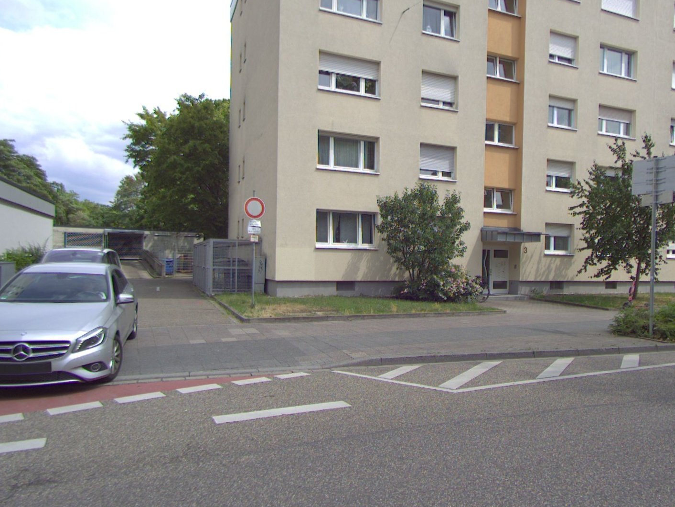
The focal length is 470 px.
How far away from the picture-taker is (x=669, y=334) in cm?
985

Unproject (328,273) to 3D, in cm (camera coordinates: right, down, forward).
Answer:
(-33, 70, 1728)

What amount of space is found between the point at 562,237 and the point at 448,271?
8.95 m

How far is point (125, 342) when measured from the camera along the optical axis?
8.18 metres

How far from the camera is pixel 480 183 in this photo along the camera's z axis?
1976 centimetres

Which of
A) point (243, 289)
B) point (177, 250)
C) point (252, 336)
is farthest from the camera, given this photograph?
point (177, 250)

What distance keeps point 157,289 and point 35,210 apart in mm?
10623

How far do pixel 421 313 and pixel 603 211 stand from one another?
394 inches

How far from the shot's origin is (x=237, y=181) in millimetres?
24340

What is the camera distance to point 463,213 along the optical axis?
19.4 meters

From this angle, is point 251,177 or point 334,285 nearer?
point 334,285

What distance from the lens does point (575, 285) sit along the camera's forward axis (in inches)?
856

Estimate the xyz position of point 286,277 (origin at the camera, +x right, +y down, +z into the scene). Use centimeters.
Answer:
(-182, 83, 1681)

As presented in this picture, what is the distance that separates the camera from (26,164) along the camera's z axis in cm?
6090

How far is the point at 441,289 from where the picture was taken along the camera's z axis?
15764 mm

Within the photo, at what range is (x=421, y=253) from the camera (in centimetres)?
1653

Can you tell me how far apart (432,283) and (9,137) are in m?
67.8

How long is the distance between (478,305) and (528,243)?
25.5 ft

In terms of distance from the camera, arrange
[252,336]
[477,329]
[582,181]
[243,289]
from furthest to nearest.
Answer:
[582,181] > [243,289] > [477,329] > [252,336]

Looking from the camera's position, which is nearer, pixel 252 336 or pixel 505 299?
pixel 252 336

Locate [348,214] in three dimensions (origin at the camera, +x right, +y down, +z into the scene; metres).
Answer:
(0.43, -1.47, 18.20)

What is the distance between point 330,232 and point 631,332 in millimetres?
10389

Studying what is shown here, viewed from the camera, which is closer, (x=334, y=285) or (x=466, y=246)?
(x=334, y=285)
